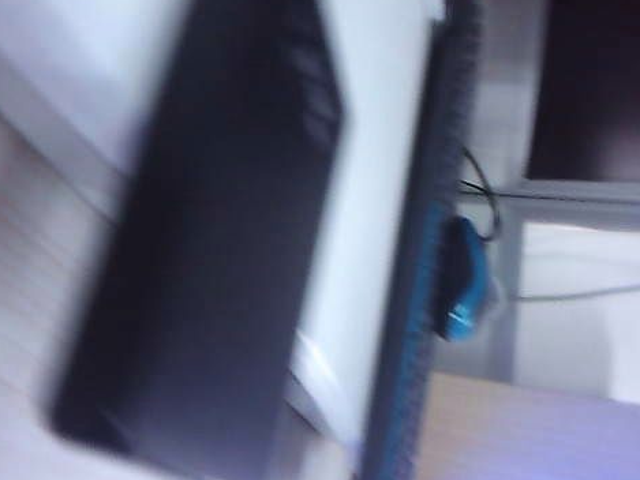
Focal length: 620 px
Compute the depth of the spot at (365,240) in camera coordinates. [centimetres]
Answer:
30.9 centimetres
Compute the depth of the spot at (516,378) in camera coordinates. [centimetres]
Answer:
79.0 centimetres
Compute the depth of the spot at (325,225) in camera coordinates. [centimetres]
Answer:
17.8 centimetres
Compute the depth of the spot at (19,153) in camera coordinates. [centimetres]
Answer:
15.6 centimetres
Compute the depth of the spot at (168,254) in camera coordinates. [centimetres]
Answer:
9.6 centimetres
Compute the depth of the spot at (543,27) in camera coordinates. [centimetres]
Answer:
51.9 centimetres
